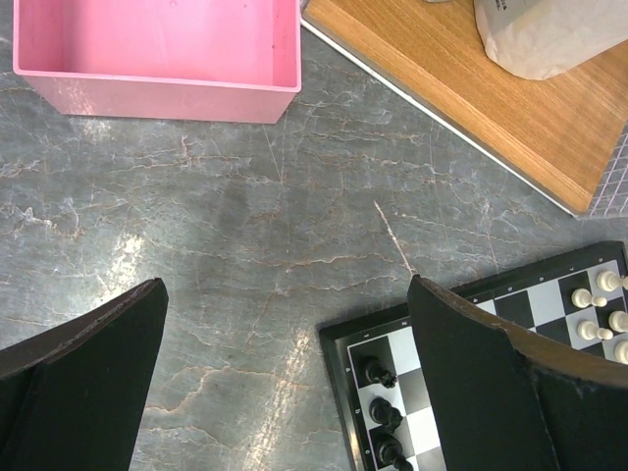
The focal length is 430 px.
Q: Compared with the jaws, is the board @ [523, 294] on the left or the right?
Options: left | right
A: right
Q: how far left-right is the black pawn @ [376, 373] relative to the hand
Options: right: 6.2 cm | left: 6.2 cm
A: right: 6.2 cm
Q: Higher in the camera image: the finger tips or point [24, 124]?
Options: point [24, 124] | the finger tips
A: point [24, 124]
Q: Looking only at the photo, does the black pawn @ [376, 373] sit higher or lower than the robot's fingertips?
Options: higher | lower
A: lower
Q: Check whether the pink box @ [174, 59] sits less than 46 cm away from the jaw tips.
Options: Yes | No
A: Yes
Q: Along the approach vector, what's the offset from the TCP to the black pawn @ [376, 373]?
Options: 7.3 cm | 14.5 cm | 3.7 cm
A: 3.7 cm
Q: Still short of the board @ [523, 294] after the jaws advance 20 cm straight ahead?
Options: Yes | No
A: No
